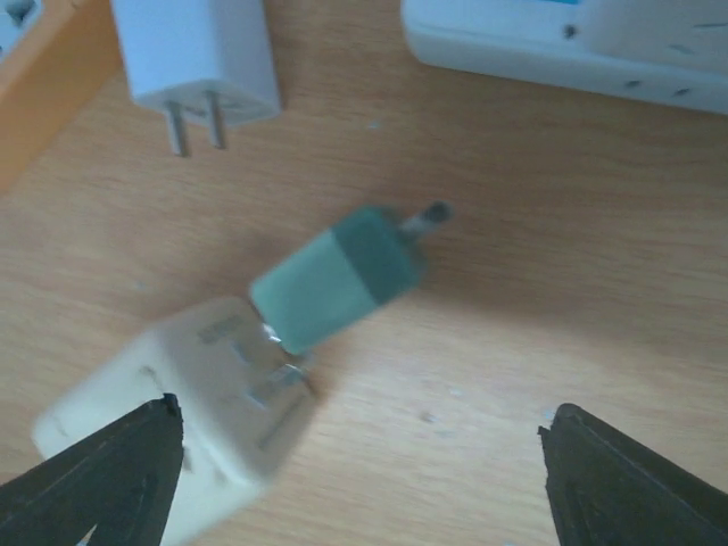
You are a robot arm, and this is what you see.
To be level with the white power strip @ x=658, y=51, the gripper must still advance 4.0 centimeters.
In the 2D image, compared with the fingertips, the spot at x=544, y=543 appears lower.
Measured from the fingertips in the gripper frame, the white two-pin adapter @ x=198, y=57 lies 4.3 centimeters to the left, 7.1 centimeters up and 5.5 centimeters forward.
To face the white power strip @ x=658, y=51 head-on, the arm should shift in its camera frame up.
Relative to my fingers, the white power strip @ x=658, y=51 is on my right.
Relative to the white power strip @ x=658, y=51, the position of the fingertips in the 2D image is lower.
